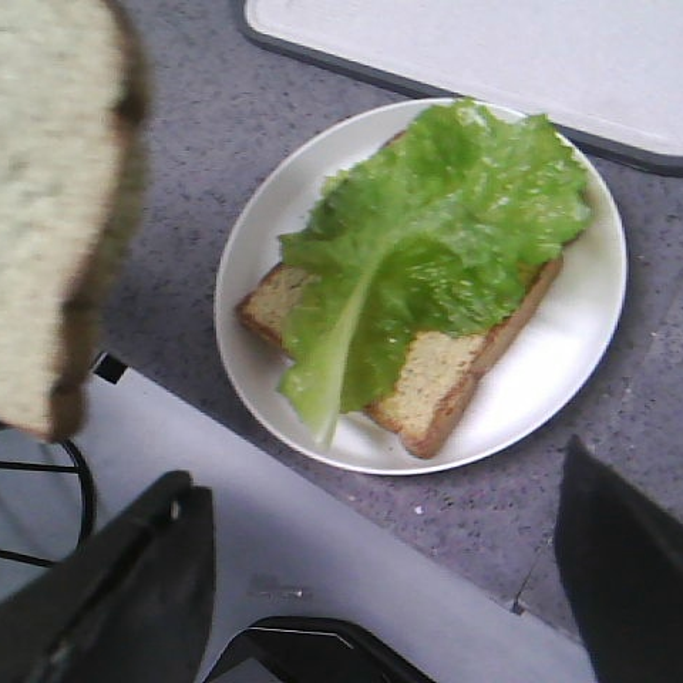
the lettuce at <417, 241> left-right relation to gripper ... right
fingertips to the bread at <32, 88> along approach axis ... 10.8 centimeters
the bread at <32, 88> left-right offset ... 9.7 centimeters to the left
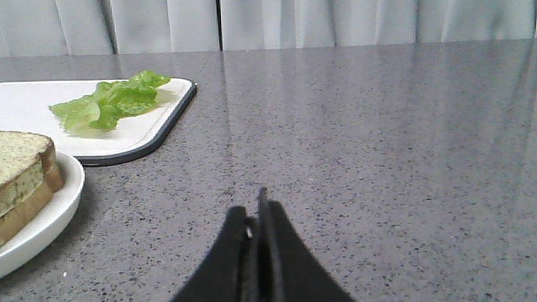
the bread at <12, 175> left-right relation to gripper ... left
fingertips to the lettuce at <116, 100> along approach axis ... 37.0 centimeters
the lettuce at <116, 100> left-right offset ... 15.2 centimeters to the left
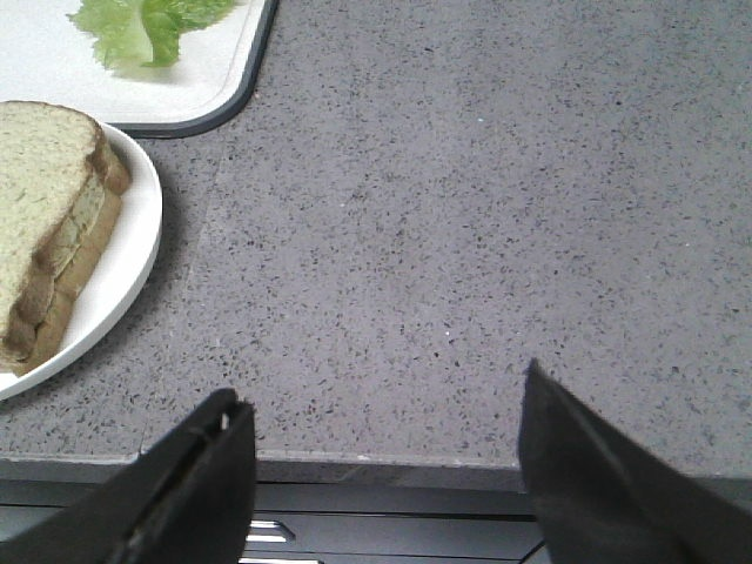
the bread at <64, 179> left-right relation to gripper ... left
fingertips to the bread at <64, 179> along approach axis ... 18.7 centimeters
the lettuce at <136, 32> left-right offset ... 15.6 centimeters to the left
